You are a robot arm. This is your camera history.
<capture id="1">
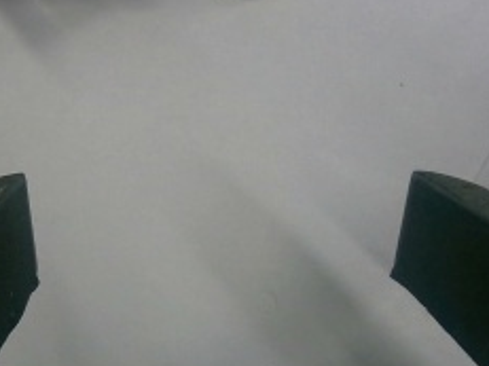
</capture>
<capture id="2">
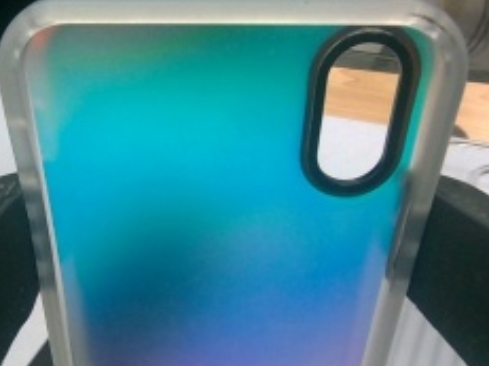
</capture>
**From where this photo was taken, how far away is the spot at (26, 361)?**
~11 inches

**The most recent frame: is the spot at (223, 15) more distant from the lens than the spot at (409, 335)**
No

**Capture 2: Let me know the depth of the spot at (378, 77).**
~19 inches

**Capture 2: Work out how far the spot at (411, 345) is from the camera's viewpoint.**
~11 inches

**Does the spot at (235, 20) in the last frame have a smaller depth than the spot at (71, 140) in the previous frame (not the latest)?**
Yes

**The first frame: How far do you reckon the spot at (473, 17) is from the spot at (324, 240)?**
~4 inches

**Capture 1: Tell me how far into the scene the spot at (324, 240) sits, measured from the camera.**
~6 inches

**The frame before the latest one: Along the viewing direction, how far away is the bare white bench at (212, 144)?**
~7 inches

